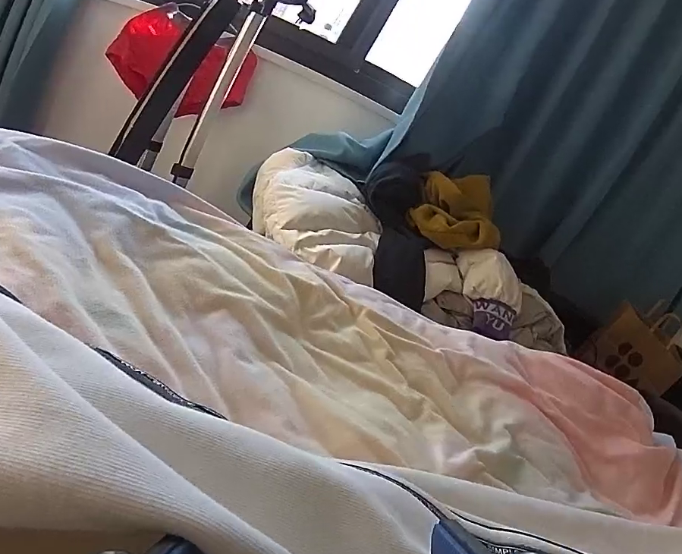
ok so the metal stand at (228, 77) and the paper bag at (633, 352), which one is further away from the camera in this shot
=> the paper bag
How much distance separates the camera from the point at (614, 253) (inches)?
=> 73.3 inches
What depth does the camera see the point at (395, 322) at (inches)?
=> 22.6 inches
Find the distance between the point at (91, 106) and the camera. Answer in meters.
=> 1.469 meters
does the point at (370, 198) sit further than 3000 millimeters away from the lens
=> no
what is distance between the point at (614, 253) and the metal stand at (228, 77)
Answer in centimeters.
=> 141.0 centimeters
